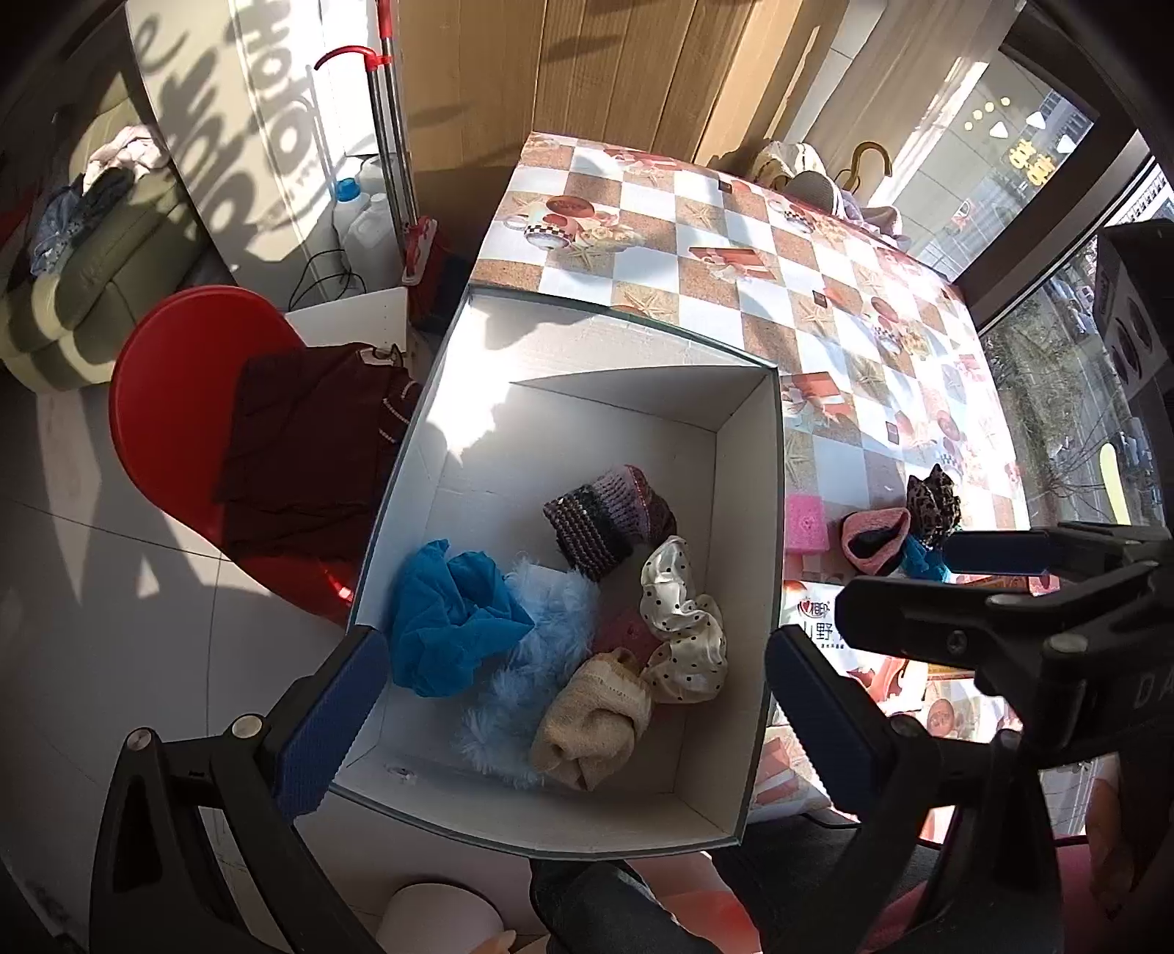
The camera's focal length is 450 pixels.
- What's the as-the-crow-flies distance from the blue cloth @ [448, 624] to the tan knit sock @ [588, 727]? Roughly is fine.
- about 0.09 metres
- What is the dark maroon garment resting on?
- The dark maroon garment is resting on a red chair.
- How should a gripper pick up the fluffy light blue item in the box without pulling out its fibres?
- Grip gently and lift slowly
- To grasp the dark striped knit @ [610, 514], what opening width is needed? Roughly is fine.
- about 0.07 metres
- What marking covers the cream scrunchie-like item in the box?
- Small dark polka dots
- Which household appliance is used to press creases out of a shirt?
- An iron
